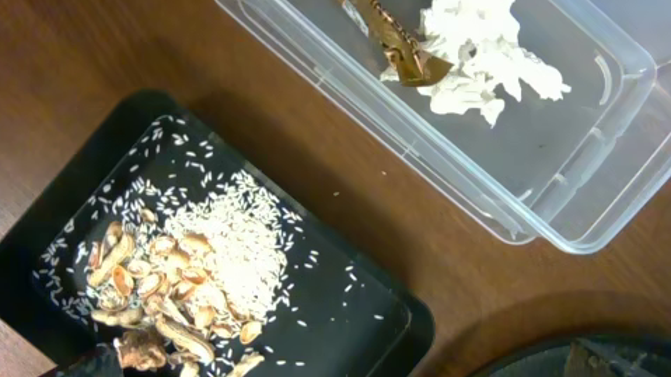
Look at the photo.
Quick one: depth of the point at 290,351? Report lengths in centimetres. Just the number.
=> 34.1
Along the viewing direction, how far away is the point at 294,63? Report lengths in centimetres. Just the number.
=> 35.7
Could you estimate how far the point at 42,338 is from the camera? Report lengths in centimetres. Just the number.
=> 31.7
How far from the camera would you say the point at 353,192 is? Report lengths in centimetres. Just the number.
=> 35.1
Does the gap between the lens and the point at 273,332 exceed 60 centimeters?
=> No.
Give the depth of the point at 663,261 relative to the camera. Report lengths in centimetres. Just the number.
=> 35.1
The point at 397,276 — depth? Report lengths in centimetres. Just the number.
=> 34.8
